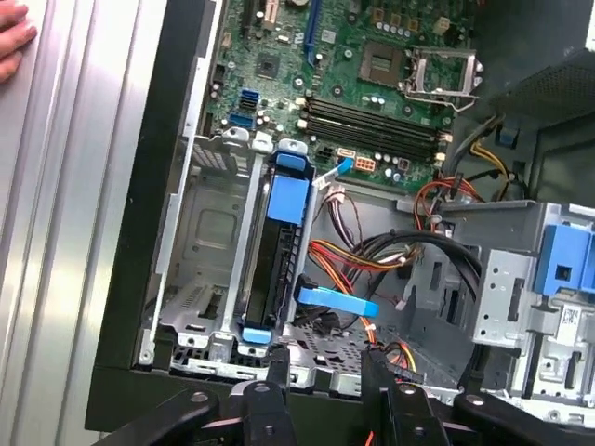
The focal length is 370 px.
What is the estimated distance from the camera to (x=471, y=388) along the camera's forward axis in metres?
0.232

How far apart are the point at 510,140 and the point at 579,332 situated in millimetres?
240

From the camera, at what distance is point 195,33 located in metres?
0.199

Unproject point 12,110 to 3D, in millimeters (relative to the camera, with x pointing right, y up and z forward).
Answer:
(-274, 113, 349)

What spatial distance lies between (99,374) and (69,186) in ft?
0.766

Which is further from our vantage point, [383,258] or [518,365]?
[383,258]

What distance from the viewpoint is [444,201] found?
372 mm

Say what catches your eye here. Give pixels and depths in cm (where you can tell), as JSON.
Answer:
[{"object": "blue cable", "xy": [337, 303]}, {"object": "disk", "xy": [284, 251], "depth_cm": 22.9}]

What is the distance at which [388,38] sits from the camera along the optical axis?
0.380 m

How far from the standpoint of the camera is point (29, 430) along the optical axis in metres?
0.358

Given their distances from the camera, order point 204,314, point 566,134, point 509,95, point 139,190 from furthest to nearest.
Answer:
1. point 566,134
2. point 509,95
3. point 204,314
4. point 139,190

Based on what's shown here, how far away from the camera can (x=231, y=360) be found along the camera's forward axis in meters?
0.222

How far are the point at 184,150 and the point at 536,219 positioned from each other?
0.766 feet

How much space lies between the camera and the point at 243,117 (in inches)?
14.14

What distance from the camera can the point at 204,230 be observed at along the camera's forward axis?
0.374 metres

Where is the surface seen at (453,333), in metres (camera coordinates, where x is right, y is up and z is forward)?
(0.135, -0.091, 0.317)

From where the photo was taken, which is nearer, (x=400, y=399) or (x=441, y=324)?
(x=400, y=399)

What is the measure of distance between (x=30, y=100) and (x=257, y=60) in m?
0.222
